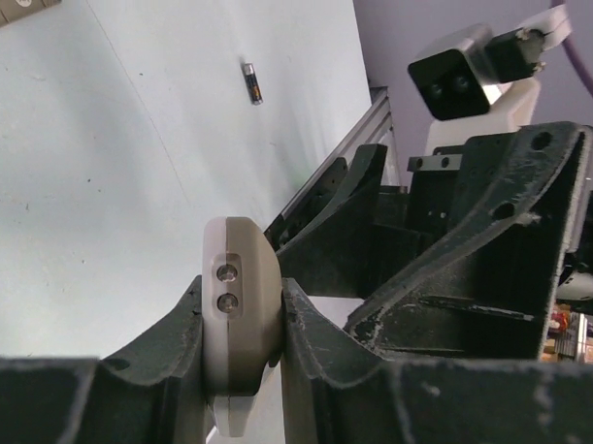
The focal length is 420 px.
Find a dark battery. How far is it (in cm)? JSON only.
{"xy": [249, 73], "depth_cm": 43.6}
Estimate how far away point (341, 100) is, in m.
0.613
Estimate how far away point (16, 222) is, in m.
0.273
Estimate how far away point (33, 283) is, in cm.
28.5
